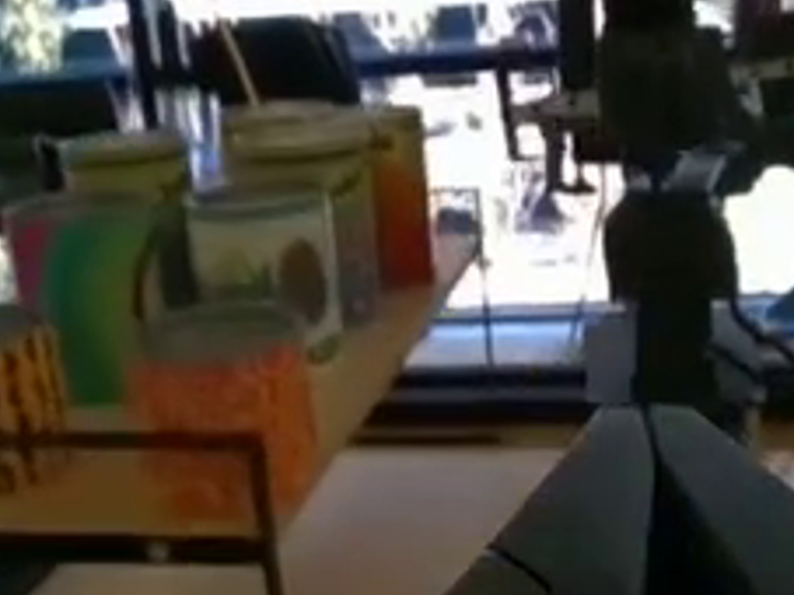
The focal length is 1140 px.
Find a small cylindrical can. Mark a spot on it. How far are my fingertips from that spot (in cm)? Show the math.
Where the fingertips would meet: pixel (639, 459), depth ≈ 11.0 cm
Small cylindrical can: pixel (397, 120), depth ≈ 62.9 cm
Ahead = object depth − fingertip depth = 62.9 − 11.0 = 51.9 cm
Right of the fingertips ≈ -8.6 cm
Down from the fingertips ≈ -9.7 cm
Distance = √(ahead² + right² + down²) = √(51.9² + (-8.6)² + (-9.7)²) = 53.5 cm
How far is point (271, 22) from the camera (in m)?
3.195
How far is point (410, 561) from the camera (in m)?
0.643
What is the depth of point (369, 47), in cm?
321.6
